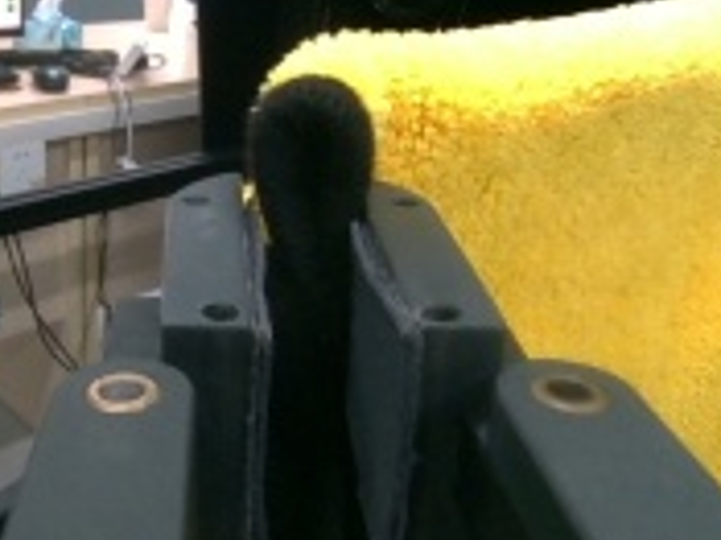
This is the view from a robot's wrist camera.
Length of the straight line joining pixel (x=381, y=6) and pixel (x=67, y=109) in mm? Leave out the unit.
524
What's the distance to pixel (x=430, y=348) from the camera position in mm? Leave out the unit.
67
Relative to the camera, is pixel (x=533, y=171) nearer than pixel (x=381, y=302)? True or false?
False.
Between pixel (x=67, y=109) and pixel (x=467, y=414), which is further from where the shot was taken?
pixel (x=67, y=109)
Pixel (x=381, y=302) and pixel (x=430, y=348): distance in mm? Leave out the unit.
8
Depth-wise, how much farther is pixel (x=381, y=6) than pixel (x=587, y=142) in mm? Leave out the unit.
1186
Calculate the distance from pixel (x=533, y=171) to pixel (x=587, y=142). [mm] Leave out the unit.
12
